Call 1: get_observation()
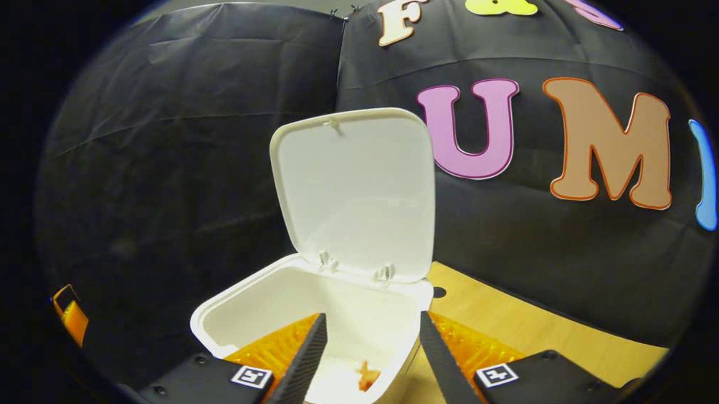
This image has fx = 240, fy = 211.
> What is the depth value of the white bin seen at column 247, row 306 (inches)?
9.0 inches
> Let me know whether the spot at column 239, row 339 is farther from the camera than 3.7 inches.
Yes
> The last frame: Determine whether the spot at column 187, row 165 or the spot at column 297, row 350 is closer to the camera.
The spot at column 297, row 350
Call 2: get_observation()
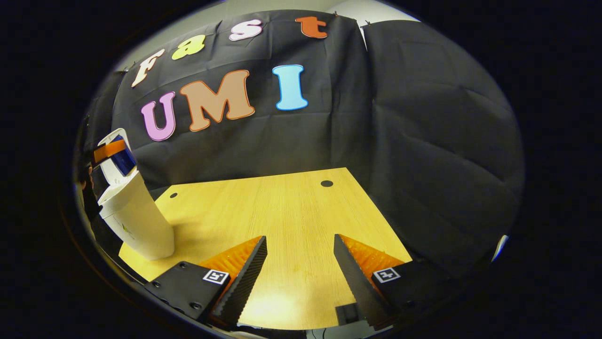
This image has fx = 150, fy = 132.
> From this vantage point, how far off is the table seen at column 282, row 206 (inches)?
22.1 inches
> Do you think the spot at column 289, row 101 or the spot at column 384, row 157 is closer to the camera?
The spot at column 289, row 101
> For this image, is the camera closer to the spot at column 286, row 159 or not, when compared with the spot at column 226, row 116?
No
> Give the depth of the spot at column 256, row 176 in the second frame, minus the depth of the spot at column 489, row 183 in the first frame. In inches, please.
13.8 inches
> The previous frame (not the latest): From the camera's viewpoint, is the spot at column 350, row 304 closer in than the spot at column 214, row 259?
Yes
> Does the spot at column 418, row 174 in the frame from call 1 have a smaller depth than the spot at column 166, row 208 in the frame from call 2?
Yes
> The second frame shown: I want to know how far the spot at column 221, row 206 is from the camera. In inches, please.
23.0 inches
